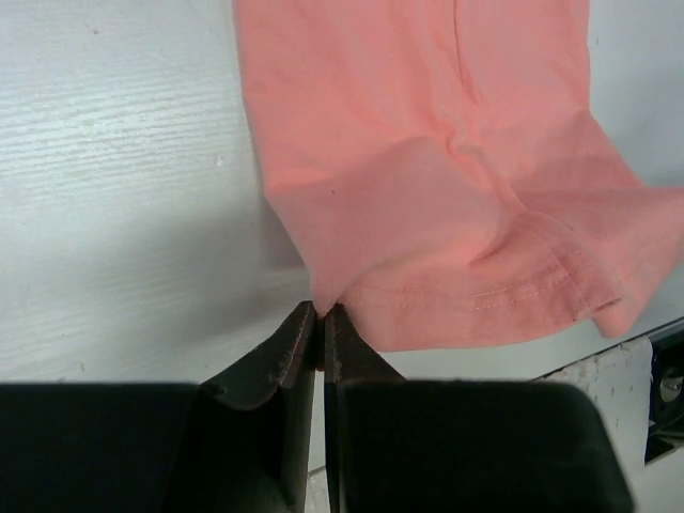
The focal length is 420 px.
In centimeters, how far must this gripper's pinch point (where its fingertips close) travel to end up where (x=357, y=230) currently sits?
4.7

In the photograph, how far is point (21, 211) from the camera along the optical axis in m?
0.174

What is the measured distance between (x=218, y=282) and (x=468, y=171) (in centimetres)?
14.7

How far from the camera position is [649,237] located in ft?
0.666

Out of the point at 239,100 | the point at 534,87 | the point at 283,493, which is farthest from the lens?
the point at 534,87

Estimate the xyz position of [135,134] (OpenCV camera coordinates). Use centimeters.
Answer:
(-9.0, -5.7, 18.4)

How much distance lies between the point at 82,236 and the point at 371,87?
0.155 meters

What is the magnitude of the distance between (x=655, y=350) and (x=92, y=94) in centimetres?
42.4

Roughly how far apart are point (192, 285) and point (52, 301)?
0.195ft

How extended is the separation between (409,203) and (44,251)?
0.164m

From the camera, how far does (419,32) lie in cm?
21.8

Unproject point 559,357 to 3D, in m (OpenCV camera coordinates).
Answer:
(0.162, 0.069, 0.303)

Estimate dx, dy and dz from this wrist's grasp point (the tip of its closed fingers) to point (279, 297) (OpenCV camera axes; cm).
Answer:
(-2.5, 0.1, 7.1)

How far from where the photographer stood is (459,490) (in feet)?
0.099

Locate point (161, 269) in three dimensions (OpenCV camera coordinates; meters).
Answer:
(-0.083, 0.003, 0.198)

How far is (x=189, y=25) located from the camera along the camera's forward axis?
0.607ft

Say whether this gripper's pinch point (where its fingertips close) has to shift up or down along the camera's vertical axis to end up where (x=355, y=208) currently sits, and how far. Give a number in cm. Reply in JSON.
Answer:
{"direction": "up", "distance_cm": 4.2}

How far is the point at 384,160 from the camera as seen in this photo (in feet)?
0.701

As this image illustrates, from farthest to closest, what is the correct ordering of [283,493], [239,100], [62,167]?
[239,100], [62,167], [283,493]

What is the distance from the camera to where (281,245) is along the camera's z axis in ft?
0.711

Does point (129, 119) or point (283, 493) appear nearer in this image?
point (283, 493)

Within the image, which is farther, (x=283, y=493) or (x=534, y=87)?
(x=534, y=87)

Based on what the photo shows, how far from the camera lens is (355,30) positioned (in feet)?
0.681

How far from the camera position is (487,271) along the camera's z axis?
19.3cm

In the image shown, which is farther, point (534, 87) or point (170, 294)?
point (534, 87)

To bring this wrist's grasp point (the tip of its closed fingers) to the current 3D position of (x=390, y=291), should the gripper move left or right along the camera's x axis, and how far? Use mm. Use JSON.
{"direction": "right", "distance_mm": 27}

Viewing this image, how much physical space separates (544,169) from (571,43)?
82mm
